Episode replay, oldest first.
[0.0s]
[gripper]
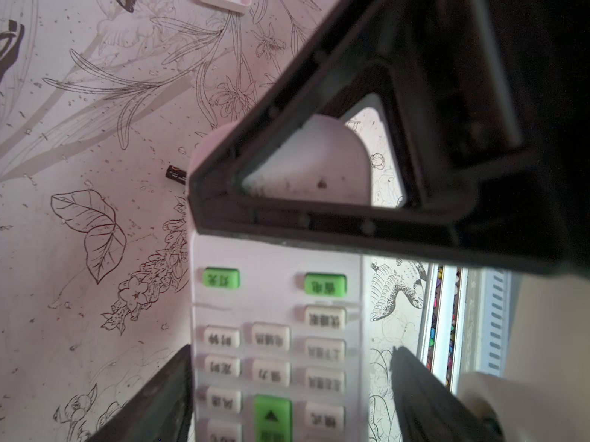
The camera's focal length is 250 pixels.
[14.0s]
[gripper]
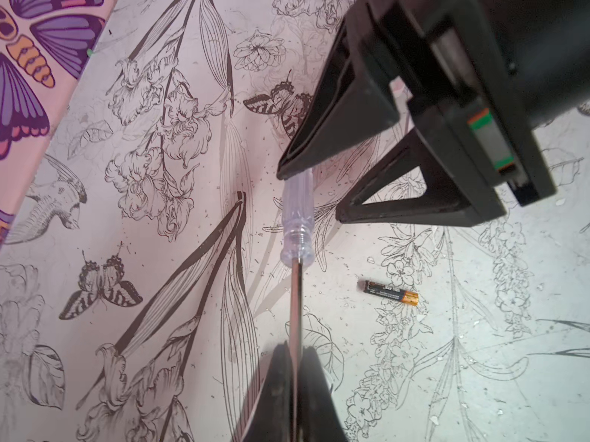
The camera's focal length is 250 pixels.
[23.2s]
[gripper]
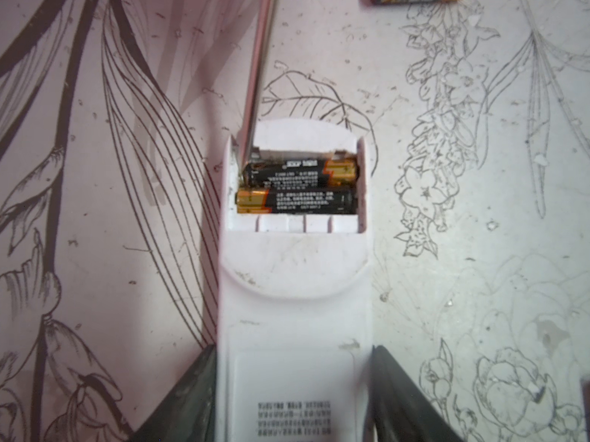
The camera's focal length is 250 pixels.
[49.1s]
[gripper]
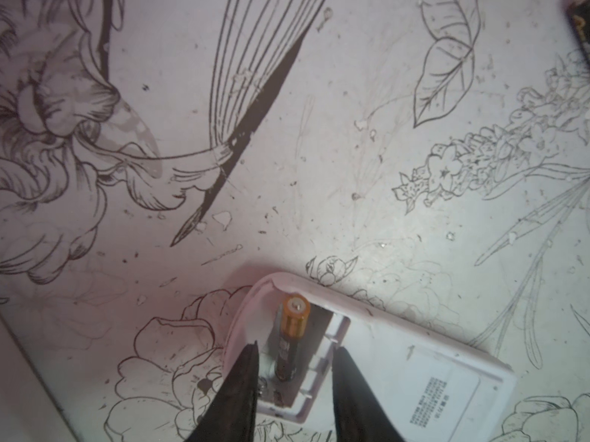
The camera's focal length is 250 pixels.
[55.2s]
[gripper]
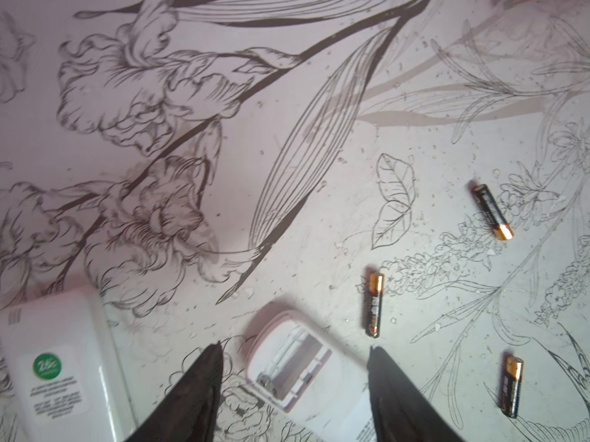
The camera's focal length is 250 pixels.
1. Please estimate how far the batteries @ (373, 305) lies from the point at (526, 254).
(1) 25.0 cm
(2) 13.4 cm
2
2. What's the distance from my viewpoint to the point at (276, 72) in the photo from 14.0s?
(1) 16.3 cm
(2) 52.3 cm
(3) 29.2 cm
3
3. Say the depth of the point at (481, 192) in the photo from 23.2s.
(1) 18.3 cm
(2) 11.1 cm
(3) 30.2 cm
2
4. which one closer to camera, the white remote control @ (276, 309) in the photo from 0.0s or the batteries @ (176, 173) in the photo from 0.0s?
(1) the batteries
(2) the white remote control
2
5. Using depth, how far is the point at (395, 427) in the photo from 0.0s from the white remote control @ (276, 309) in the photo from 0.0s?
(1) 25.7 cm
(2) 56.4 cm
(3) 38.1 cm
1
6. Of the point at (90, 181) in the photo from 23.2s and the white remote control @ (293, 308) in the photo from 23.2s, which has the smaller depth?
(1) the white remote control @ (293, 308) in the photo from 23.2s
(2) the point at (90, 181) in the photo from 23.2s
1
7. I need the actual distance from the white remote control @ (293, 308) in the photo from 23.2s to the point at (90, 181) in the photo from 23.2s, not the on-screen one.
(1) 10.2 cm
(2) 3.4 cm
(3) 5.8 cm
1
